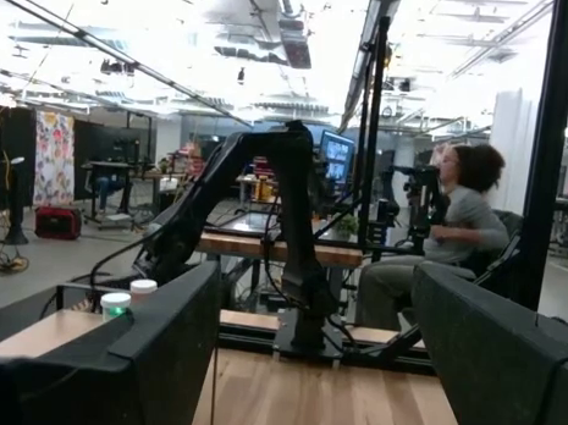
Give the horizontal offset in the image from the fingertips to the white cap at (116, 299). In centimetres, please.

17.5 left

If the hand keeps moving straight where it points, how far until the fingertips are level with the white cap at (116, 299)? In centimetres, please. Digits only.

22.9

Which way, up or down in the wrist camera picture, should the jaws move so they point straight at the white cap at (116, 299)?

down

